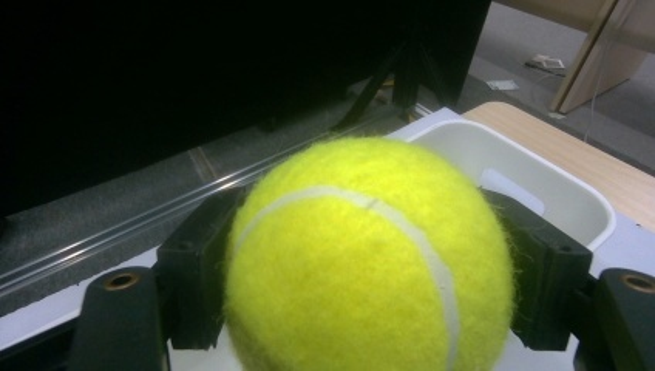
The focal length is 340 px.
- From the surface at x=535, y=35, how far is the surface at x=44, y=235? (Unit: cm) Digits only.
= 260.3
- What's the camera depth reading for the surface at x=535, y=35? (Unit: cm) Digits only.
= 202.7
- Depth reading at the surface at x=107, y=232? (Unit: cm) Digits only.
= 105.7
- what is distance of the surface at x=227, y=83 to the camera
(Unit: cm) Digits only.
= 95.8
- Range to the surface at x=44, y=235? (Unit: cm) Digits only.
= 106.0
- Judging from the image, how far is the surface at x=63, y=218 from the surface at x=226, y=122? (Unit: cm) Digits only.
= 64.2
